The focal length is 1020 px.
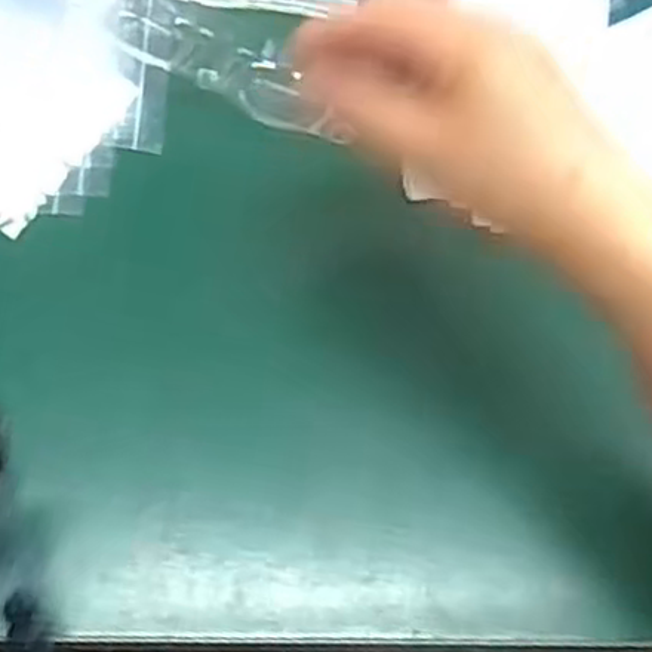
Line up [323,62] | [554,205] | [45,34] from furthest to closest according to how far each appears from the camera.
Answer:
[45,34], [323,62], [554,205]

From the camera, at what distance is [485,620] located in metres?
0.406

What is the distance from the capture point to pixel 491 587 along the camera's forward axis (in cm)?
42.0

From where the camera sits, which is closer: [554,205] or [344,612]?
[554,205]

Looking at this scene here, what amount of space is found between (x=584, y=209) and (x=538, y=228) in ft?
0.053

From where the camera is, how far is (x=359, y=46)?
1.220 ft

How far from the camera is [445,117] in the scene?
0.355 meters

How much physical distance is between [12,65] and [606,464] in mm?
348

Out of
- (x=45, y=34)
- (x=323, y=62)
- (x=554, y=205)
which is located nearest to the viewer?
(x=554, y=205)

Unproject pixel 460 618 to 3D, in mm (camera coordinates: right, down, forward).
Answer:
(51, 112, 405)

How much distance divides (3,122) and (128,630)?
0.252 metres

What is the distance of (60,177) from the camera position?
47.9 centimetres

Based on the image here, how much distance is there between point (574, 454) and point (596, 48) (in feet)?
0.723

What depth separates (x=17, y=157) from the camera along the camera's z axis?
18.82 inches

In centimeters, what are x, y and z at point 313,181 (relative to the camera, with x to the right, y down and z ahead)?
(-0.7, -7.6, 53.6)

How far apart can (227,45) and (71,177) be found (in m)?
0.107

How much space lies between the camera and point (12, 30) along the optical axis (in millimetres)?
510

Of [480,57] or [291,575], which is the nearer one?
[480,57]

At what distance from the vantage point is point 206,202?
514 mm

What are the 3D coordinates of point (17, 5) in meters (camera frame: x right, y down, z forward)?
(-0.163, -0.169, 0.516)

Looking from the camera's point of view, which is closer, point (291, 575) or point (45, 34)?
point (291, 575)

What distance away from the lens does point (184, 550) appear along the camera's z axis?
41.2cm
